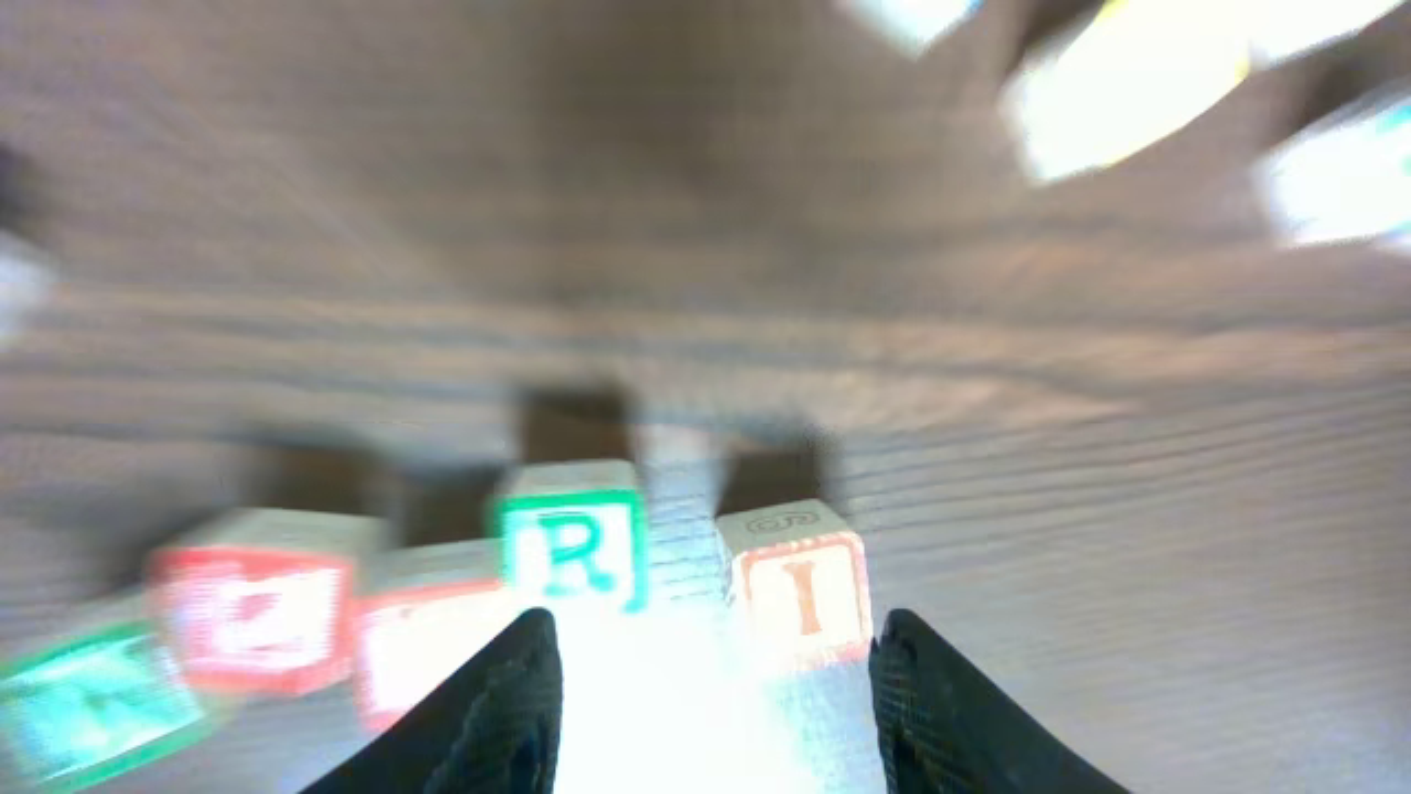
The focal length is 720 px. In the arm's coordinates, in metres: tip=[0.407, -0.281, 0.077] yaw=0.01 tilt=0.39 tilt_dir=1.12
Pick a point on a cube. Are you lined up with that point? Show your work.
Cube: pixel (790, 548)
Spot straight below the gripper: (645, 499)
Gap right in the picture ~ 0.028 m
Gap up in the picture ~ -0.004 m
Picture right, in the arm's axes = (cos(yaw), sin(yaw)) = (cos(0.01), sin(0.01)) = (1.000, 0.010)
Picture up, in the arm's axes = (-sin(yaw), cos(yaw)) = (-0.010, 1.000)
Move = gap right * picture right + gap up * picture up = 0.028 * (1.000, 0.010) + (-0.004) * (-0.010, 1.000) = (0.028, -0.004) m
Goal = tip + move = (0.407, -0.281) + (0.028, -0.004) = (0.435, -0.285) m
Length of the move = sqrt(0.028**2 + (-0.004)**2) = 0.028 m
Lined up (within 0.02 m)? 0.028 >= 0.02, so no
